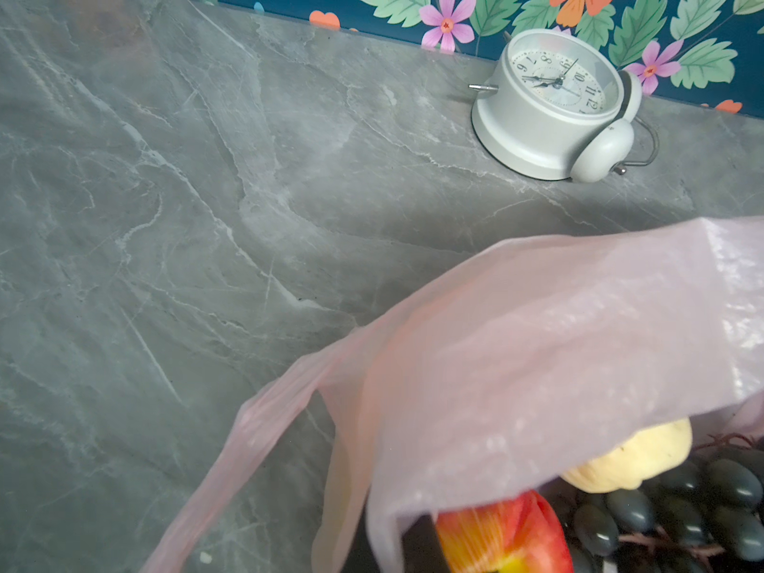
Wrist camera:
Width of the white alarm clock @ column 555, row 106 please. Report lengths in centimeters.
12.0
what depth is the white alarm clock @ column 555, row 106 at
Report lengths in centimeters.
23.6
